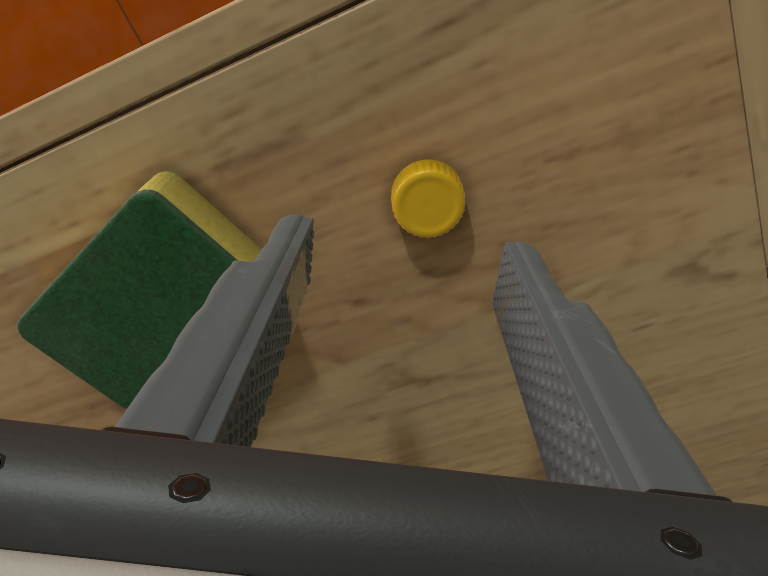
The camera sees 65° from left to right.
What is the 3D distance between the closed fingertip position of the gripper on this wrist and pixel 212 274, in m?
0.086

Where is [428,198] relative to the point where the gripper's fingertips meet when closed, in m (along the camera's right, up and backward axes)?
(0.011, 0.028, -0.042)

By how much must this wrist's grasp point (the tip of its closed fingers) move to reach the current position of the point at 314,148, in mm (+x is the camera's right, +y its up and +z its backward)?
(-37, 50, -46)

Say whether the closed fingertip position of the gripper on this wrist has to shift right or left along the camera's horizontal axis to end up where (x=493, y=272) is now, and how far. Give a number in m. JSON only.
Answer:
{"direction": "right", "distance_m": 0.044}

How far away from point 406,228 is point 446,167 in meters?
0.030

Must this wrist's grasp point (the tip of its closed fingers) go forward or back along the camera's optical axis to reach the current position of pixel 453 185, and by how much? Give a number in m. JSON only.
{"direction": "forward", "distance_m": 0.040}

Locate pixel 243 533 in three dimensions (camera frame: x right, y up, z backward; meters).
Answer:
(-0.015, -0.027, -0.065)

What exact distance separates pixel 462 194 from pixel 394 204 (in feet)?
0.093

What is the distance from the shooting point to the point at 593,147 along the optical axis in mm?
253

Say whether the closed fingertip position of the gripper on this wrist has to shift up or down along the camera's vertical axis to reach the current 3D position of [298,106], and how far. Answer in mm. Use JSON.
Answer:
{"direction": "up", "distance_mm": 65}

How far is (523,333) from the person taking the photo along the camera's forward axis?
0.542ft

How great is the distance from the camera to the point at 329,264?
27.9 cm

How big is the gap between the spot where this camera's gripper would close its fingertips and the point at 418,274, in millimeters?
74

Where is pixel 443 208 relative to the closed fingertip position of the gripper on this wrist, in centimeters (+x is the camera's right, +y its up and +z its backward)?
(1.8, 2.4, -4.5)

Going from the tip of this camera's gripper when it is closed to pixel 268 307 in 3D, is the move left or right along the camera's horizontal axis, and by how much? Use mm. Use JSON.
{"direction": "left", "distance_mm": 34}

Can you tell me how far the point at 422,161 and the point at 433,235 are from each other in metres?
0.031

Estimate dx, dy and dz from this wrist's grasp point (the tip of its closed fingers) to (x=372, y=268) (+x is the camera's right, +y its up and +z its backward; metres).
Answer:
(-0.013, 0.000, -0.072)

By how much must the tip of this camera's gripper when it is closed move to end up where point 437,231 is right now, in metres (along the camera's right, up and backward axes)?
(0.015, 0.015, -0.049)

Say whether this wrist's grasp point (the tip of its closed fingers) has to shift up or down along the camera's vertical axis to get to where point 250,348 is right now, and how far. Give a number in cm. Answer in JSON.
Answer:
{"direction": "down", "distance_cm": 2.1}

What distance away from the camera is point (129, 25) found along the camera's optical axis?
0.969 m
